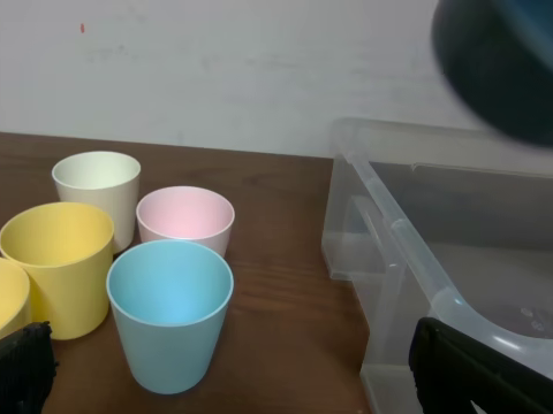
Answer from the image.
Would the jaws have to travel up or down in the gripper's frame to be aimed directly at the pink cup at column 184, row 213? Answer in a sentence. In the end effector's frame, pointing straight at the pink cup at column 184, row 213 requires the gripper to move down.
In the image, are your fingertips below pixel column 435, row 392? No.
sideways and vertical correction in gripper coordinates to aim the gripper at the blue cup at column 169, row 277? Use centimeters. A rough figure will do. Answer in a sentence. The sideways and vertical offset from the gripper's axis to the blue cup at column 169, row 277 is 4 centimeters to the left and 10 centimeters down.
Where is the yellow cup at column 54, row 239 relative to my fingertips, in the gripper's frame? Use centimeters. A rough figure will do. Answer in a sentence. The TCP reaches the yellow cup at column 54, row 239 after a tool-frame translation of 14 centimeters to the left, 9 centimeters down and 20 centimeters forward.
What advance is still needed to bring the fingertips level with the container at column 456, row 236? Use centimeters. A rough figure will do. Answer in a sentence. The gripper's remaining advance to be level with the container at column 456, row 236 is 29 centimeters.
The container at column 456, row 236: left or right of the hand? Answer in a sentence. For alignment with the container at column 456, row 236, the direction of travel is right.
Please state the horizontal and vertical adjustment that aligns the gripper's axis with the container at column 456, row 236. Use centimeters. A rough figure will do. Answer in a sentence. The alignment correction needed for the container at column 456, row 236 in the gripper frame is 26 centimeters to the right and 14 centimeters down.
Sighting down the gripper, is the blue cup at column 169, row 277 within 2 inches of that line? No.
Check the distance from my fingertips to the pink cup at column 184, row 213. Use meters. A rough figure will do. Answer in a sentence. The pink cup at column 184, row 213 is located 0.28 meters from the end effector's fingertips.
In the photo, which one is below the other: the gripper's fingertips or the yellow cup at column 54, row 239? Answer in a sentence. The gripper's fingertips appear below the yellow cup at column 54, row 239 in the photo.
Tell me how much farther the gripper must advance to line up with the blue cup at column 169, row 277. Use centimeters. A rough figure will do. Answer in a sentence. Ignoring sideways offset, the blue cup at column 169, row 277 is ahead of the fingertips along the tool axis by 16 centimeters.
